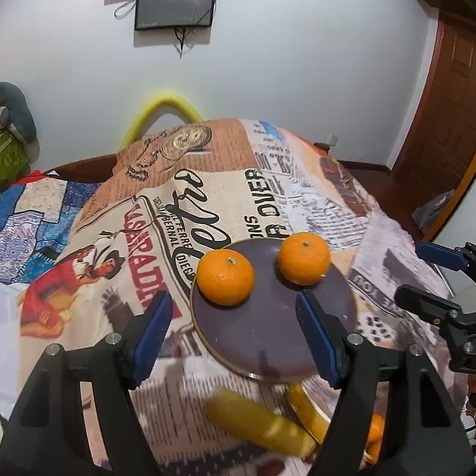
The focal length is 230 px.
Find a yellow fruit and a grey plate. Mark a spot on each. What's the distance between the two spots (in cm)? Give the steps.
Yellow fruit: at (225, 276), depth ≈ 22.3 cm
Grey plate: at (256, 338), depth ≈ 21.8 cm
Offset in the image plane ≈ 7.3 cm
Depth offset = 22.3 − 21.8 = 0.5 cm
Total distance = √(offset in the image plane² + depth offset²) = √(7.3² + 0.5²) = 7.3 cm
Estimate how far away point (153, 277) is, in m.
0.25
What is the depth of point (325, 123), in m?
1.45
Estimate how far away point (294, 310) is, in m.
0.24
